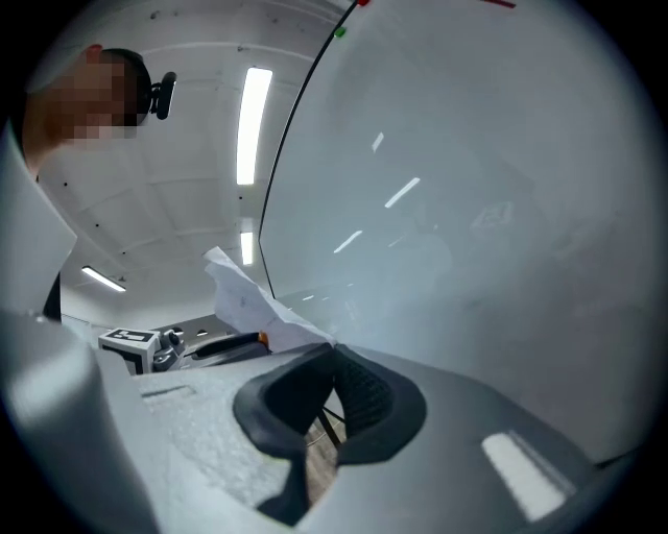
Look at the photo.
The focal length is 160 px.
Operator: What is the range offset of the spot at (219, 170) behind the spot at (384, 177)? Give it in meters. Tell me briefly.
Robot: Something like 1.9 metres.
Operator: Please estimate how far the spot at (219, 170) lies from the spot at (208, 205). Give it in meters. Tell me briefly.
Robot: About 0.8 metres.
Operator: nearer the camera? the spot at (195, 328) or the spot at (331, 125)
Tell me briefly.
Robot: Should be the spot at (331, 125).
